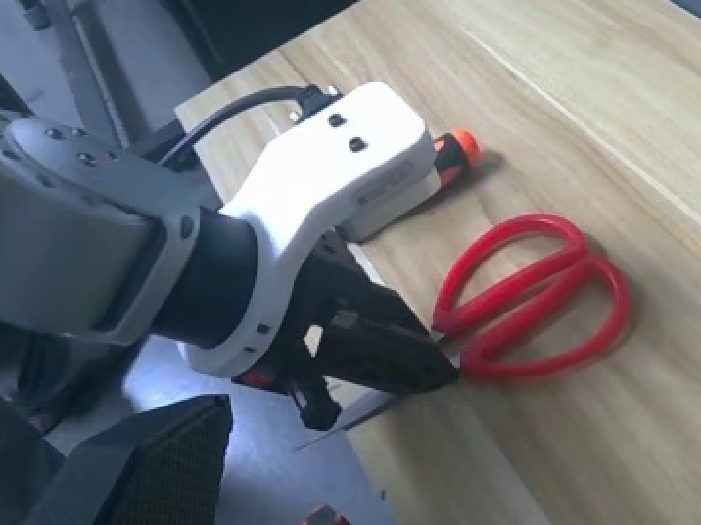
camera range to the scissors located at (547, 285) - 0.364 m
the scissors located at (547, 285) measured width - 0.077 m
